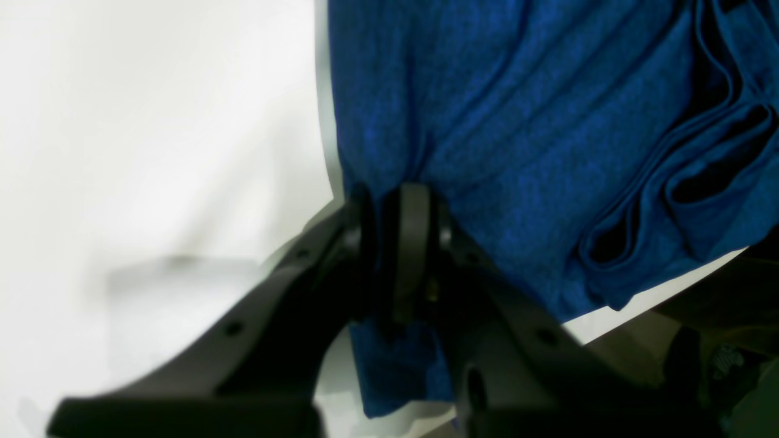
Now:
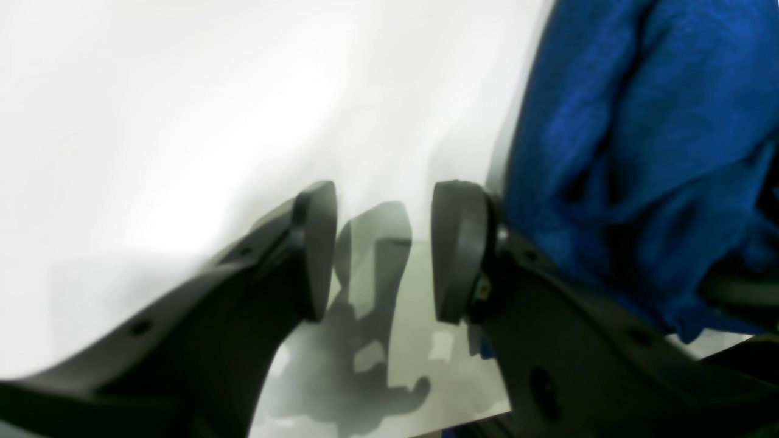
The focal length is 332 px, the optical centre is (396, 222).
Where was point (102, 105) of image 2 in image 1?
out of view
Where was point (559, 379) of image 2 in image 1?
on the gripper
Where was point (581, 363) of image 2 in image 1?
on the gripper
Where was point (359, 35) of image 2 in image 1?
[49, 65]
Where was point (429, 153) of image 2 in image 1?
[222, 184]
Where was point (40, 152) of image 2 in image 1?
out of view
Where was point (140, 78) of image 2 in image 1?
out of view
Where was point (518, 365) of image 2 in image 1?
on the gripper
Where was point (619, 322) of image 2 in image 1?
on the gripper
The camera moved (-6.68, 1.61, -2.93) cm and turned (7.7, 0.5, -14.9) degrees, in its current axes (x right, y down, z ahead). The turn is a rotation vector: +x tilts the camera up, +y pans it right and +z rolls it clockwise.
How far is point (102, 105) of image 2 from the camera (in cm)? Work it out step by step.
Same point in image 1: out of view, so can't triangulate
Estimated depth ≈ 10.1 cm
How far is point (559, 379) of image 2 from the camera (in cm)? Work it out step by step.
Same point in image 1: it moves with the camera, so can't triangulate
Estimated depth ≈ 6.7 cm
